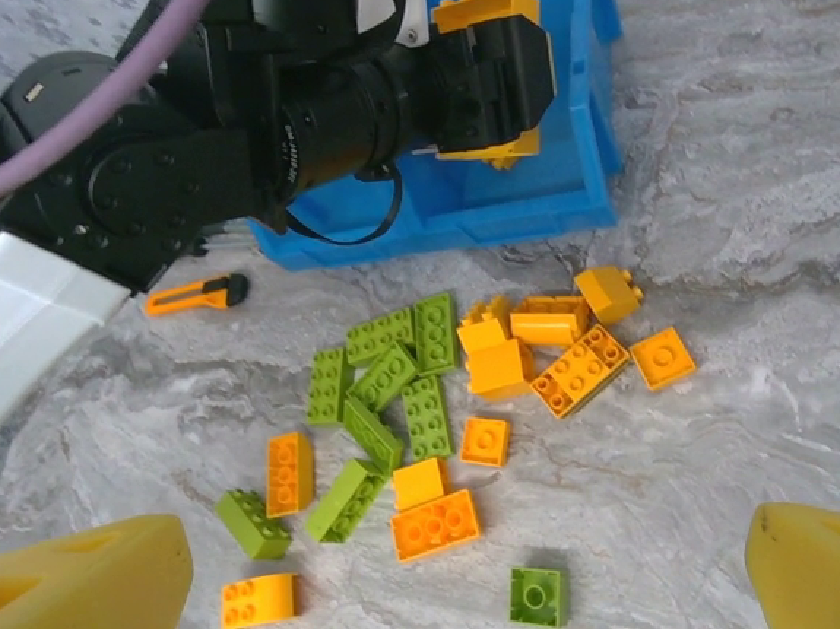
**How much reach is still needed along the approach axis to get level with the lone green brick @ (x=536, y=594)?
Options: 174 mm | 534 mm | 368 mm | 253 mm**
174 mm

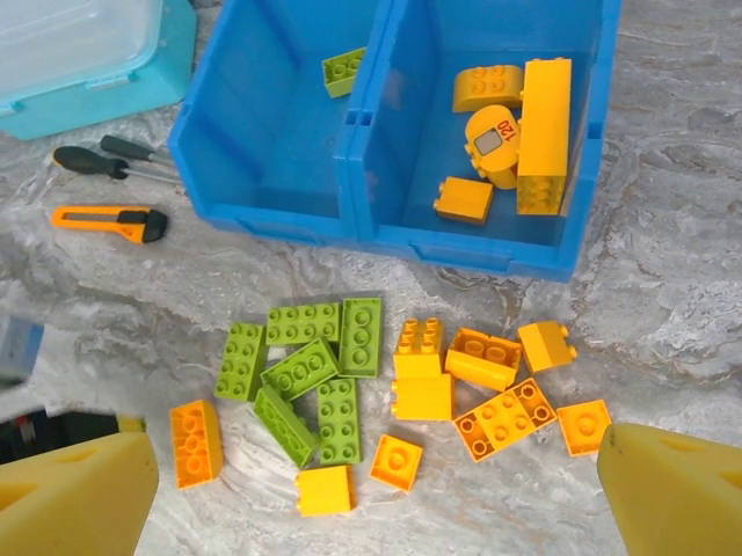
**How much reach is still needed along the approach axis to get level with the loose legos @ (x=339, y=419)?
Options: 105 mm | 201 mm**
201 mm

